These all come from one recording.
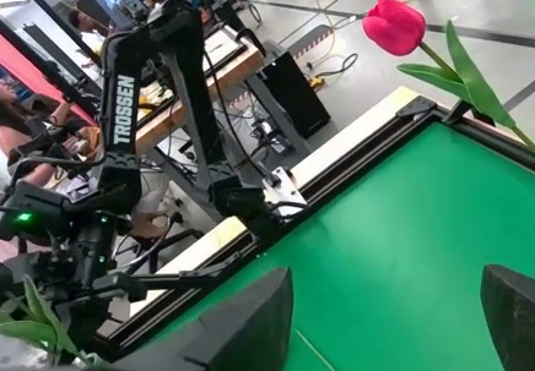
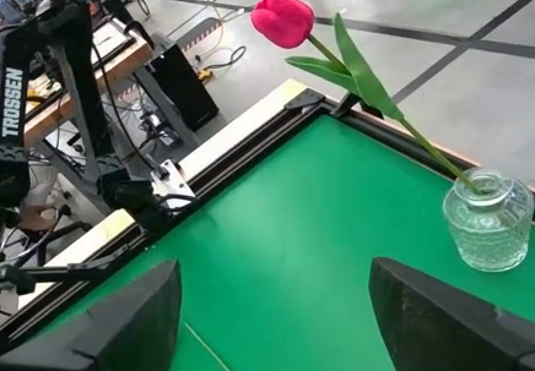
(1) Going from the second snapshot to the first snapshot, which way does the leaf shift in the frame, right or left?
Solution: right
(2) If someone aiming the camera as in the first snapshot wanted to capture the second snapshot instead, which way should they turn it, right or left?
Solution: right
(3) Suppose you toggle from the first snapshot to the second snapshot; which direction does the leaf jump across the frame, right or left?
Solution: left
